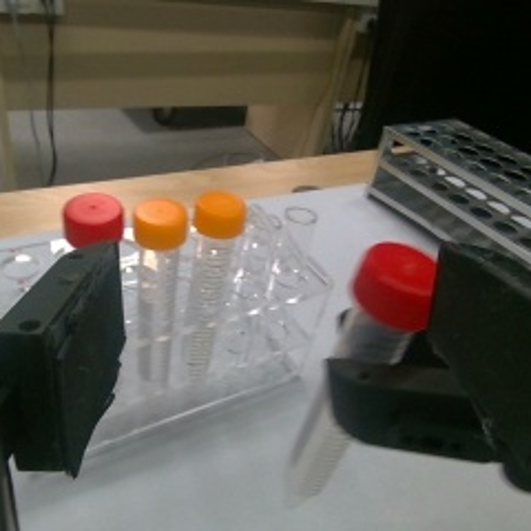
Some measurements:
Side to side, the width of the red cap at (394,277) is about eighteen millimetres.
